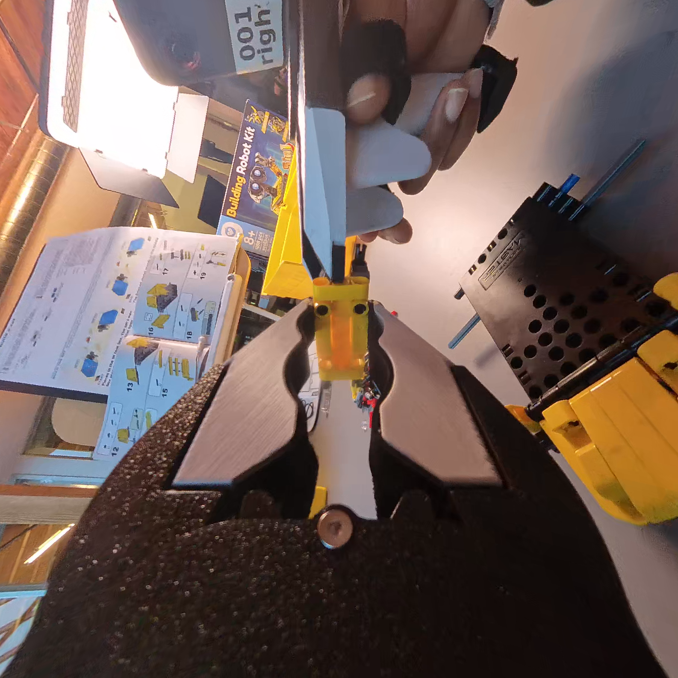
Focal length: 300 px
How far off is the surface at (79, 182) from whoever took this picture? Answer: Estimated at 122.6 in.
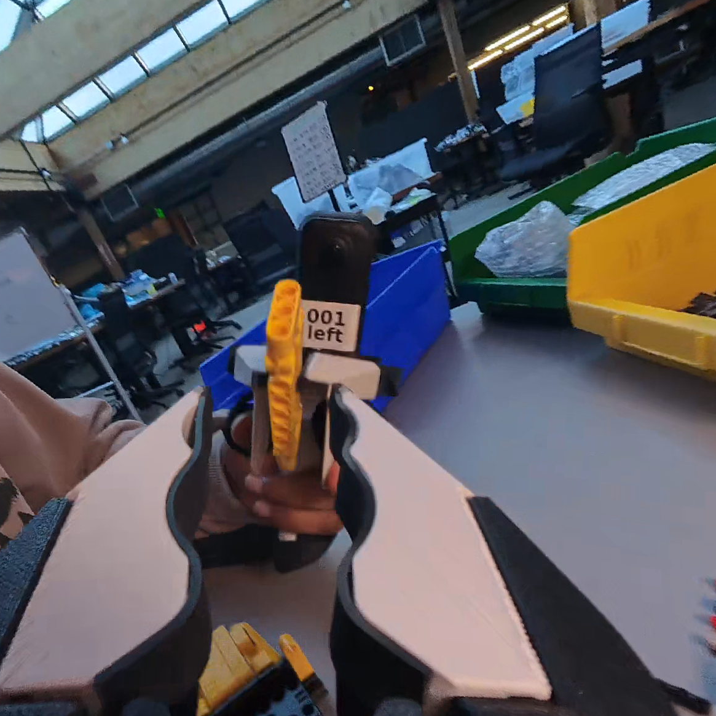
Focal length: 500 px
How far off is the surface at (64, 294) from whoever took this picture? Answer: Estimated at 109.9 in.
